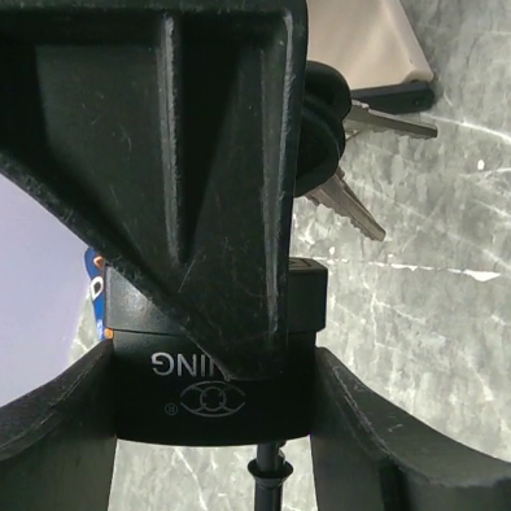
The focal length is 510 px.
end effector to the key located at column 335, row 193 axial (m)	0.04
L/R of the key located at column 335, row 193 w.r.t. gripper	right
